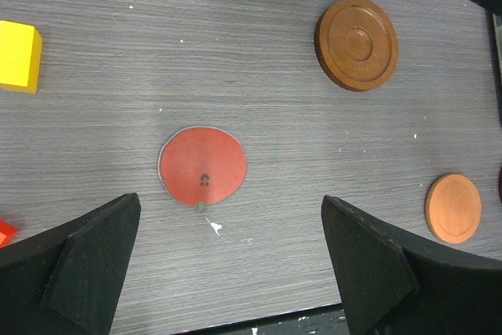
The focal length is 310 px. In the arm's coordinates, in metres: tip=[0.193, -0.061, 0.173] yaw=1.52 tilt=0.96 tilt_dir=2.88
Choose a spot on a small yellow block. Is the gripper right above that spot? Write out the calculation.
Small yellow block: at (20, 41)
Where the gripper would land: (182, 189)
Error right in the image ≈ -0.135 m
Error up in the image ≈ 0.119 m
Image right, in the arm's axes = (cos(yaw), sin(yaw)) = (cos(1.52), sin(1.52)) = (0.051, 0.999)
Image up, in the arm's axes = (-sin(yaw), cos(yaw)) = (-0.999, 0.051)
Move = error right · image right + error up · image up = -0.135 · (0.051, 0.999) + 0.119 · (-0.999, 0.051) = (-0.126, -0.129) m
New position = tip + move = (0.193, -0.061) + (-0.126, -0.129) = (0.067, -0.190) m
Distance to move = √((-0.126)² + (-0.129)²) = 0.180 m
Lined up (within 0.02 m)? 0.180 ≥ 0.02, so no
